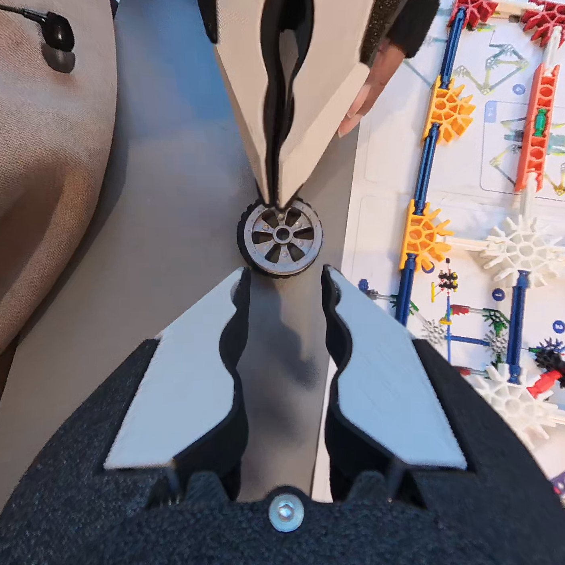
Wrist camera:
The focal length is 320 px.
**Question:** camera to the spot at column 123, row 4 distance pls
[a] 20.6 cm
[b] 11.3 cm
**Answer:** [a]

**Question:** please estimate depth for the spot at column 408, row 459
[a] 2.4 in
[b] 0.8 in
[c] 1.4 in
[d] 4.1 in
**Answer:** [a]

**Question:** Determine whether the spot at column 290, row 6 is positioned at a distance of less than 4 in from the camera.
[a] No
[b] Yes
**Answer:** [a]

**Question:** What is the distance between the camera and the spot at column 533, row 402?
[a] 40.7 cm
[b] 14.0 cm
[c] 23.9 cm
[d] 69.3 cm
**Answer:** [b]

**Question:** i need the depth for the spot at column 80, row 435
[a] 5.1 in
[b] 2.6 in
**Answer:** [b]

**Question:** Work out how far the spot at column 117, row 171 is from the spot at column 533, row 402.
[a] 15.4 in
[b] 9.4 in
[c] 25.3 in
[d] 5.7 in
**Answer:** [b]

